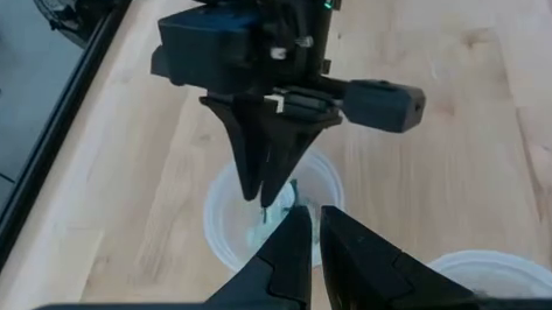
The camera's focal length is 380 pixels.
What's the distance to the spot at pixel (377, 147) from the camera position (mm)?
333mm
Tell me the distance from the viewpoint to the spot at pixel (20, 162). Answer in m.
1.919m
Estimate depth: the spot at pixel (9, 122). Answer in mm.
2133mm
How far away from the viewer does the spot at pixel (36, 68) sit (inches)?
92.3in
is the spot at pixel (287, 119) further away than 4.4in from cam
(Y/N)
Y
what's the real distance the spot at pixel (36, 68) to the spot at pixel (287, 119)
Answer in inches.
104.2in
